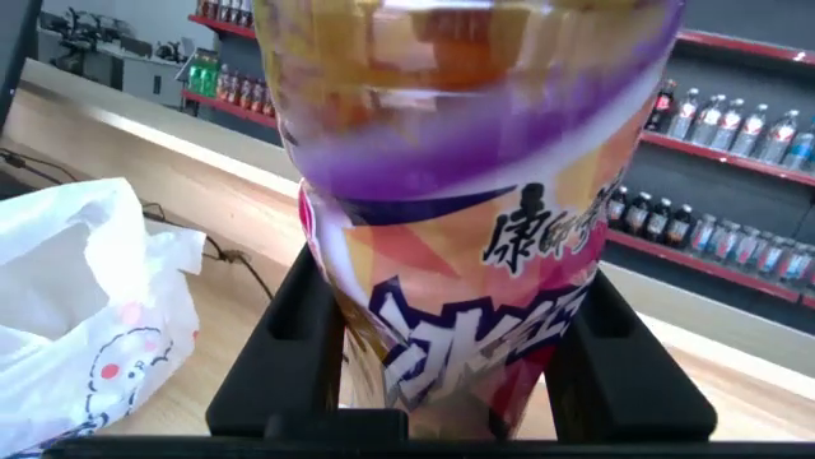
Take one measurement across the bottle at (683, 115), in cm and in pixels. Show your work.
True size ≈ 20.4 cm
Edges: (674, 136), (696, 89)
Size in the image = √((696 - 674)² + (136 - 89)²) = 52 px
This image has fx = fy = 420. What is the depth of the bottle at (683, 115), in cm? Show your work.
Distance from the camera = focal length · true size / size in the image = 420 · 20.4 / 52 = 164.8 cm
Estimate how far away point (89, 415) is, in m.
0.304
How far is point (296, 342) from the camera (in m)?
0.080
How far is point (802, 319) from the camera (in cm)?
151.2
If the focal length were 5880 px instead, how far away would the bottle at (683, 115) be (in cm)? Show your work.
Distance from the camera = focal length · true size / size in the image = 5880 · 20.4 / 52 = 2306.8 cm
